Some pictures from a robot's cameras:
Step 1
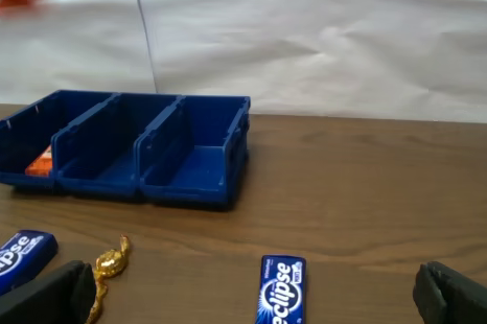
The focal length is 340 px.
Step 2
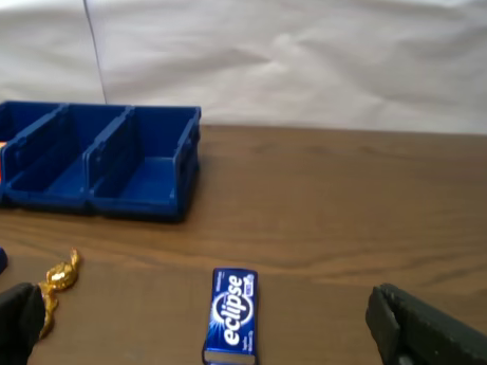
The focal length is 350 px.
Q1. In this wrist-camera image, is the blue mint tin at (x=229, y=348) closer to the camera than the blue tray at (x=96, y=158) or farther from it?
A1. closer

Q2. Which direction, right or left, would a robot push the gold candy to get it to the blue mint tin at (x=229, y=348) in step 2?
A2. right

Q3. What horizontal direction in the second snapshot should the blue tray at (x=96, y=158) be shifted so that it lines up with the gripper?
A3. right

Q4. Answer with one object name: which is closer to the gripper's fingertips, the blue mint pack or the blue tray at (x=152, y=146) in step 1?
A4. blue mint pack

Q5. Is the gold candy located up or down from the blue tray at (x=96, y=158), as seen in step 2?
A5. down

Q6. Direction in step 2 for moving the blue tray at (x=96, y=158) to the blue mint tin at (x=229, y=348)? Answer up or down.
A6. down

